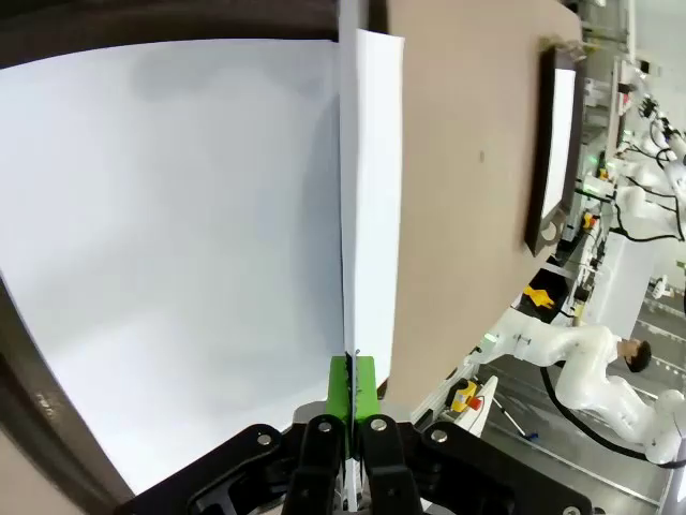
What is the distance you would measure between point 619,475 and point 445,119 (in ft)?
13.398

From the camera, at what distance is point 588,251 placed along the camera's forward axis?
7.332 ft

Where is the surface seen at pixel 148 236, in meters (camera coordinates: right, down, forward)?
(-0.098, -0.011, 0.179)

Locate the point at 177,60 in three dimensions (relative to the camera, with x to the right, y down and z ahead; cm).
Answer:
(-7.9, -9.6, 15.9)

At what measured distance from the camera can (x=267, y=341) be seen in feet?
0.874

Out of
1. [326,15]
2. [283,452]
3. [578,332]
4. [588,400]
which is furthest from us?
[578,332]

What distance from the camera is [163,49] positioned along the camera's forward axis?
151 millimetres

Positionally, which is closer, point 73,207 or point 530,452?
point 73,207

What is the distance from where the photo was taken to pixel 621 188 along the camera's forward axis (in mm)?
1924

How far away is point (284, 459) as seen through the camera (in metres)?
0.098

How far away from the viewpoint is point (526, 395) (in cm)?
351.6

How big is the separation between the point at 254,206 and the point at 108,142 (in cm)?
9.5

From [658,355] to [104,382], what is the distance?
542.5 cm

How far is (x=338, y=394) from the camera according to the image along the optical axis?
5.00 inches

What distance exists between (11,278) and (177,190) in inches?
3.79

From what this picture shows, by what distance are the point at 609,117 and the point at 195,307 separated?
222.4 cm

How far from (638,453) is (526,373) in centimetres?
315.0

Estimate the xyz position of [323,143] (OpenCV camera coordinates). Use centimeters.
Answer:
(-1.2, -7.5, 24.4)

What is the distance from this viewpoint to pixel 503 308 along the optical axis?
71.3cm

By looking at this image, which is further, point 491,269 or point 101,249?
point 491,269

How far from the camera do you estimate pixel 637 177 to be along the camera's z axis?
93.30 inches

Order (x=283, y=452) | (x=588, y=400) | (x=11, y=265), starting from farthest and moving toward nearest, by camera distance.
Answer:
(x=588, y=400) > (x=11, y=265) > (x=283, y=452)

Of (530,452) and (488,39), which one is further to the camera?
(530,452)
